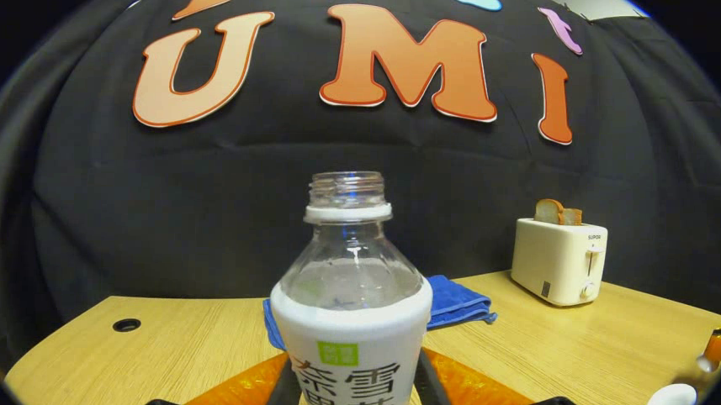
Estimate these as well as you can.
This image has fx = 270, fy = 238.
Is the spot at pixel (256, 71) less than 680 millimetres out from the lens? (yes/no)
Yes.
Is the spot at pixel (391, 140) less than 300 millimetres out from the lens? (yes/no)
No.
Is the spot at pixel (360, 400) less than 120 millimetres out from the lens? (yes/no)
Yes.
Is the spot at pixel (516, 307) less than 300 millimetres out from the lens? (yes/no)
No.
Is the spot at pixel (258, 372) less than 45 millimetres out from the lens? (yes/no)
No.
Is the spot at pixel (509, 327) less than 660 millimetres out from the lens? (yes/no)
Yes.
